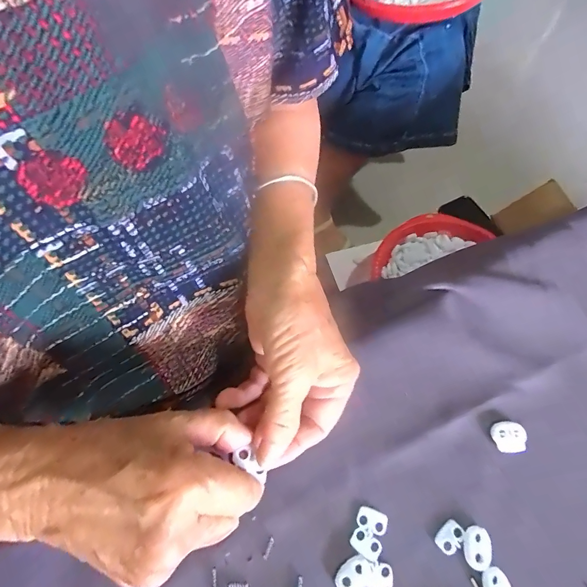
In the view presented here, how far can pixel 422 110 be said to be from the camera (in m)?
0.640

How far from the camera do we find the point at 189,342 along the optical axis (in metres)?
0.285

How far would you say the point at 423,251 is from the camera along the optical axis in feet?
2.059

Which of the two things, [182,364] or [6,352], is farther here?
[182,364]

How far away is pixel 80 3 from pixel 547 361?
335 mm

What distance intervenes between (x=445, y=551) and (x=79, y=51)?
0.313m

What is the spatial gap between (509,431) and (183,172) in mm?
261

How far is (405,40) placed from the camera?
0.584 meters

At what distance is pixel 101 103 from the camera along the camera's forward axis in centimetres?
15.2

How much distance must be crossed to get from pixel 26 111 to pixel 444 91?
2.241 feet

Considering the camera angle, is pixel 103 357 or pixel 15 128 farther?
pixel 103 357

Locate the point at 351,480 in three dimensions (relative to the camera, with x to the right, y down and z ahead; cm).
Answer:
(3.8, 12.4, 24.9)

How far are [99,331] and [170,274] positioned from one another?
0.186ft

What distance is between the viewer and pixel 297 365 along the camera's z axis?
0.691ft

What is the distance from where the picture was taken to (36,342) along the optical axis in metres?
0.212

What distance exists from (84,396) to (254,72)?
237mm

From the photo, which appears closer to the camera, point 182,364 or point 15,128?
point 15,128

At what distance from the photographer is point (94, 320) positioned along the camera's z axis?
0.226 meters

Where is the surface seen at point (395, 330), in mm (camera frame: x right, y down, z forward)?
(84, 31, 310)

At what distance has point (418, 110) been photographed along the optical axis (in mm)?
637

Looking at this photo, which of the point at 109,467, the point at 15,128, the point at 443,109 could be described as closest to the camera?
the point at 15,128

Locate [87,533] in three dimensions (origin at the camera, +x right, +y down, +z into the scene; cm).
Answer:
(-8.9, 10.4, 16.3)

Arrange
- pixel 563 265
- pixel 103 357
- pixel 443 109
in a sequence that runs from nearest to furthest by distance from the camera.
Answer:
pixel 103 357
pixel 563 265
pixel 443 109
